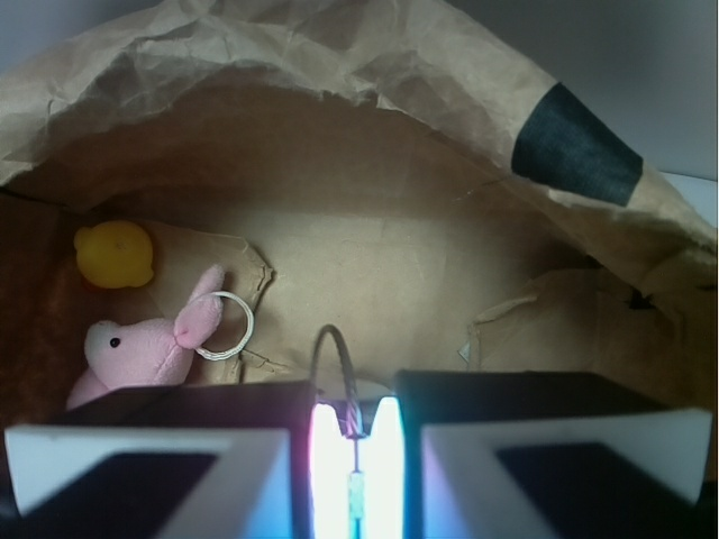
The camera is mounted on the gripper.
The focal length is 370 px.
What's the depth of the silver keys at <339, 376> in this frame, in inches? approx. 6.6 inches
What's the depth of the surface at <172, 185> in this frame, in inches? approx. 6.7 inches
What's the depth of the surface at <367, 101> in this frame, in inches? approx. 3.5 inches
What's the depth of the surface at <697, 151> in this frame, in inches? approx. 6.2 inches
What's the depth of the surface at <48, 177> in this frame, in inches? approx. 5.0 inches
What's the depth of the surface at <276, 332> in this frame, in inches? approx. 6.7 inches
